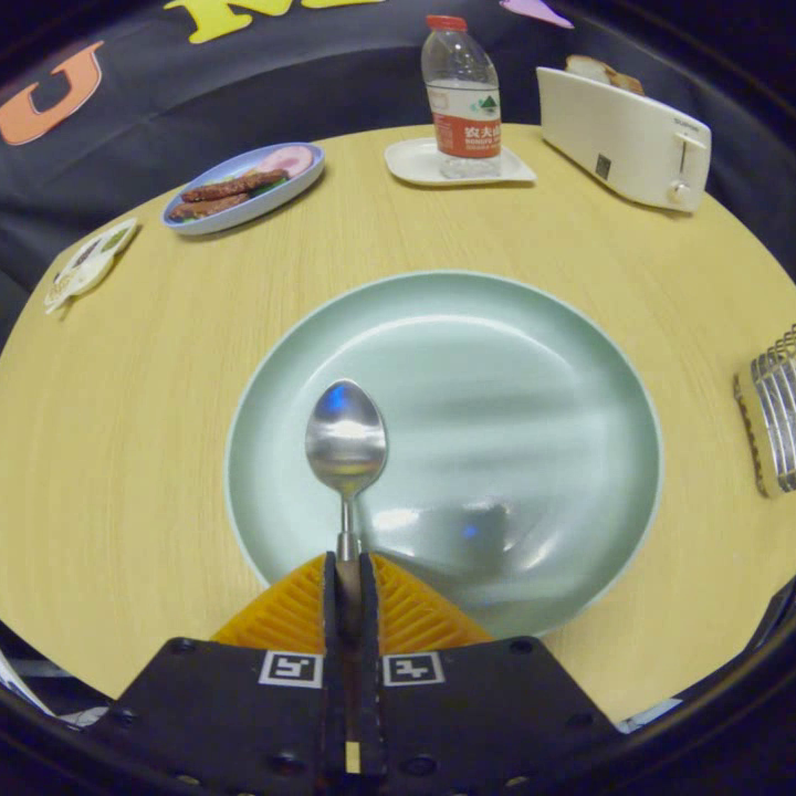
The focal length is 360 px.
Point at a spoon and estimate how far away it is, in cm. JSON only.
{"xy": [346, 438], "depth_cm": 17.1}
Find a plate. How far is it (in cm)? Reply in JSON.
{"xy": [508, 506], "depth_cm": 14.7}
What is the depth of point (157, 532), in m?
0.182
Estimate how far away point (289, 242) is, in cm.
27.3
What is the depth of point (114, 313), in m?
0.298
